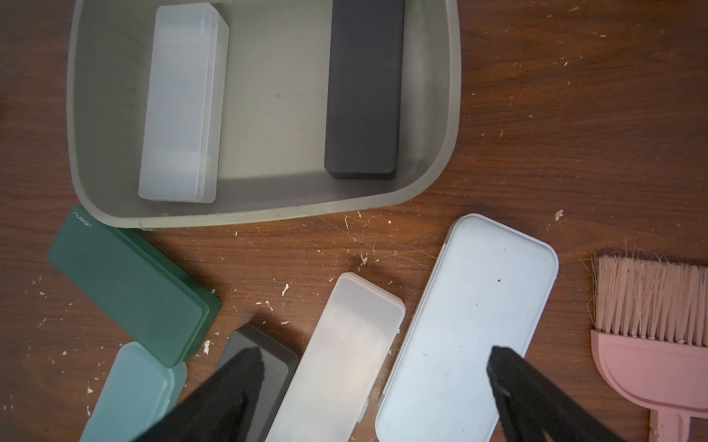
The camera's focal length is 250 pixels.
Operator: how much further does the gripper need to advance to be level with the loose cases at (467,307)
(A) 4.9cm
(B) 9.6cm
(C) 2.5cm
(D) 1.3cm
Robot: (B)
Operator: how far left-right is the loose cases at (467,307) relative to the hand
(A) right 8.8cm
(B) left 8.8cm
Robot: (A)
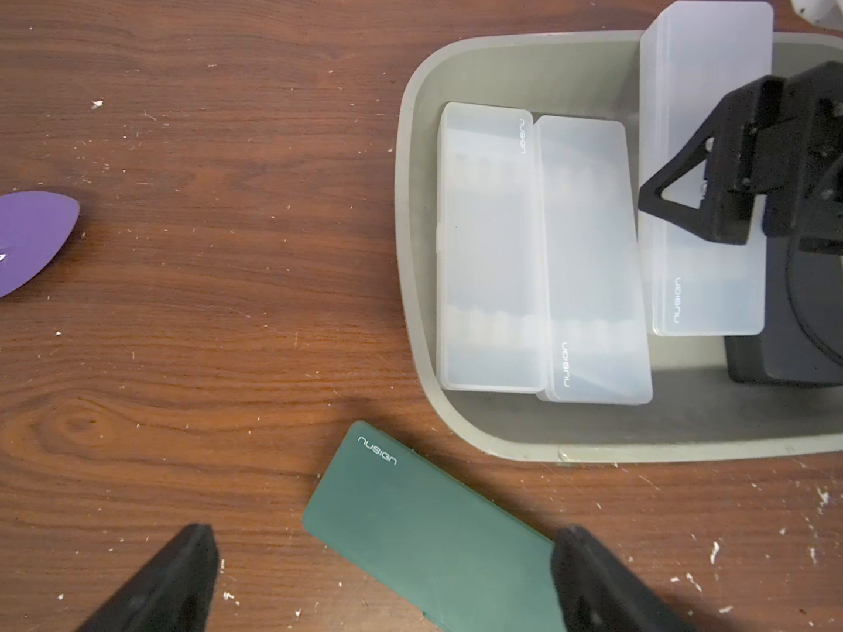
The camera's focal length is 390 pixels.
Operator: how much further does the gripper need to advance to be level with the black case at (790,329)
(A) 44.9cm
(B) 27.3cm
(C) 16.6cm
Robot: (C)
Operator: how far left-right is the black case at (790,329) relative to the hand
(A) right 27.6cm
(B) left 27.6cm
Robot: (A)
